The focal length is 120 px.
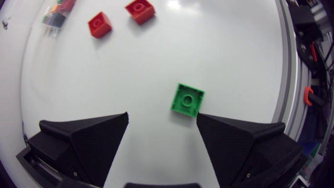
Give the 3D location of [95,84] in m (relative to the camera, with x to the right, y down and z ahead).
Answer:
(-0.108, -0.001, 0.169)

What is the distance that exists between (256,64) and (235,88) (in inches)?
2.23

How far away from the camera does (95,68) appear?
0.169 metres

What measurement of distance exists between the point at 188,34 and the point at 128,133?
168 millimetres

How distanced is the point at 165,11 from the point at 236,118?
18.8 cm

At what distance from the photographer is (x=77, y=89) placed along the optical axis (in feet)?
0.574

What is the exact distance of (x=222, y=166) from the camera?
0.057m

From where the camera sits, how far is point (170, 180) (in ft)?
0.503

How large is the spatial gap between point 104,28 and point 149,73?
0.101m

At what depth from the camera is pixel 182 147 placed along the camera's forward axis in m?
0.151

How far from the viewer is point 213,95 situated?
146 mm

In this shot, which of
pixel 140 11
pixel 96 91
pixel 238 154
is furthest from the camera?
pixel 96 91

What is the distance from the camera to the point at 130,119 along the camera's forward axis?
0.529 feet

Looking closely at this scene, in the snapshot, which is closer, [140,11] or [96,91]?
[140,11]

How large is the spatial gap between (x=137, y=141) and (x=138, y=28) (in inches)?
6.62

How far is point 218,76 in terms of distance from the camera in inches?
5.73

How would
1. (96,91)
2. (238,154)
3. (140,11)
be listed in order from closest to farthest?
1. (238,154)
2. (140,11)
3. (96,91)

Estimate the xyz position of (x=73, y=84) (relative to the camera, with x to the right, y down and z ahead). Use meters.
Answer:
(-0.166, -0.002, 0.177)

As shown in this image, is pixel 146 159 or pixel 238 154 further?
pixel 146 159

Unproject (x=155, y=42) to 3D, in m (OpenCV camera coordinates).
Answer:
(-0.009, -0.060, 0.156)

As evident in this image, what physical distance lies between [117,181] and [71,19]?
367 millimetres

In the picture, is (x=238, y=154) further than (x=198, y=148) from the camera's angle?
No

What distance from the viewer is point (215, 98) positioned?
5.75 inches
